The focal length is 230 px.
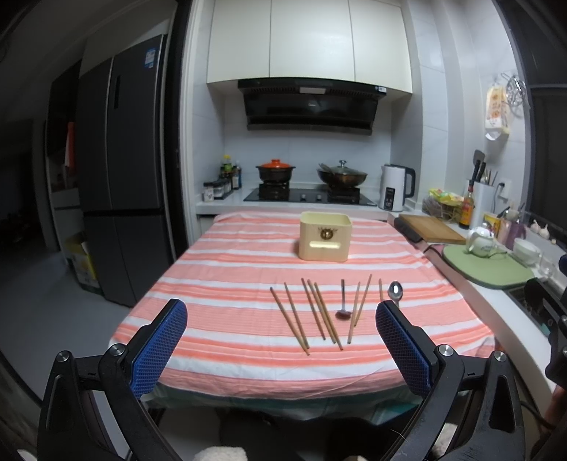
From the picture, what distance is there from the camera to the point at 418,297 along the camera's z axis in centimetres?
51.0

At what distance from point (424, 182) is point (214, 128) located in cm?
137.6

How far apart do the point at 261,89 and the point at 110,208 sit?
122.4 centimetres

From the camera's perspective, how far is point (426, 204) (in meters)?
1.116

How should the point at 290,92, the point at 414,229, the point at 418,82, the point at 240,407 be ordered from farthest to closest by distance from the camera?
the point at 290,92, the point at 418,82, the point at 414,229, the point at 240,407

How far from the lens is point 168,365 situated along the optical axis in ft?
1.030

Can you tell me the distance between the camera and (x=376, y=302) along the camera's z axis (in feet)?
1.667

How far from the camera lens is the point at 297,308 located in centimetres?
49.3

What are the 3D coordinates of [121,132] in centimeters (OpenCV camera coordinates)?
(-94.8, -58.9, 98.1)

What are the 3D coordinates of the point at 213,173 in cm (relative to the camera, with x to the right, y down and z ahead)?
(-46.3, -38.3, 142.6)

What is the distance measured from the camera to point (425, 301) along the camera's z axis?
0.492 metres

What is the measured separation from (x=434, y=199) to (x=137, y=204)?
169.9 cm

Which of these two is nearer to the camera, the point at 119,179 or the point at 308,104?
the point at 119,179

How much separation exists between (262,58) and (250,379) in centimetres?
146.8

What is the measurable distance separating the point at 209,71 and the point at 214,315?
136.0cm

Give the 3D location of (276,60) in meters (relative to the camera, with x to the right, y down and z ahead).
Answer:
(-0.037, -1.000, 1.051)

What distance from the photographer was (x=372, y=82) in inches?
41.75

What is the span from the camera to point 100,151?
40.32 inches

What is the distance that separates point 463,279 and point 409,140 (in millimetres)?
1073

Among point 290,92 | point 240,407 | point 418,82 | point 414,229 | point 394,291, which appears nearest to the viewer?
point 240,407

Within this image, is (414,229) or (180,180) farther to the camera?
(180,180)

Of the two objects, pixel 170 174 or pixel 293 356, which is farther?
pixel 170 174

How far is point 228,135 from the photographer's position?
5.192 ft
